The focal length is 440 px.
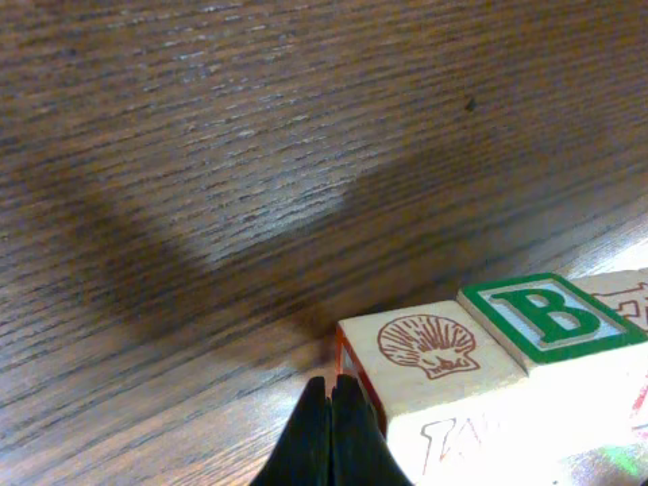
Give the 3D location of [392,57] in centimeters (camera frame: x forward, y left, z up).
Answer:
(8.3, -1.3, 3.5)

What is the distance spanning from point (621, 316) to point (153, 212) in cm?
10.2

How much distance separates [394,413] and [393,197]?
0.04 m

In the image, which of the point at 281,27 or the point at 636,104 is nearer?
the point at 281,27

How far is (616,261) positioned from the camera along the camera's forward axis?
0.536ft

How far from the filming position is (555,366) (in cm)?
8.4

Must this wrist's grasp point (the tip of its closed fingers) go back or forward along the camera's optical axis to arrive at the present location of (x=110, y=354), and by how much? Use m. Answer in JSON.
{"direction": "back", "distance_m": 0.017}

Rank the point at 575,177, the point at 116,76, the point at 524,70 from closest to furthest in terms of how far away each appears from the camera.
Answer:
the point at 116,76
the point at 524,70
the point at 575,177

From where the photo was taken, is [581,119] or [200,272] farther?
[581,119]

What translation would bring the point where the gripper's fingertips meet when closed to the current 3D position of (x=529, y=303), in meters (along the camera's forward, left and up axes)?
(0.008, -0.048, 0.020)

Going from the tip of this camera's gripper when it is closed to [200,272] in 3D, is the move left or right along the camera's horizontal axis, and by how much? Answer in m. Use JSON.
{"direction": "left", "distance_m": 0.024}

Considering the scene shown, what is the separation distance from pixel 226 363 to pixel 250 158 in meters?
0.04

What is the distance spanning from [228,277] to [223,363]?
0.02 m

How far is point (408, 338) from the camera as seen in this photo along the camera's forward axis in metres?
0.09

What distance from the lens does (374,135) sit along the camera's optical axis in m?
0.09

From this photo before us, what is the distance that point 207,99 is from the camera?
0.07 meters

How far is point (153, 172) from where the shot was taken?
70 millimetres

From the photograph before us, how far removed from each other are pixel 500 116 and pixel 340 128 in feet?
0.14

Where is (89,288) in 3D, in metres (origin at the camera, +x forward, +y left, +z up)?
(0.072, 0.038, -0.007)

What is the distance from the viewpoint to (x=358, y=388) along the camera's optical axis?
0.285ft

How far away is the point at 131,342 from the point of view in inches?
3.12

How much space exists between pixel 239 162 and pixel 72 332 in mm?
40

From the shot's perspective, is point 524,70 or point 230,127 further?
point 524,70

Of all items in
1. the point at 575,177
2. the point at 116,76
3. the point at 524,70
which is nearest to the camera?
the point at 116,76

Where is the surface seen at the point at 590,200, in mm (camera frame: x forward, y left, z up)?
(138, -86, 14)

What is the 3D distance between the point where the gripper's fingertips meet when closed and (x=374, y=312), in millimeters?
24

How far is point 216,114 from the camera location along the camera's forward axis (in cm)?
7.1
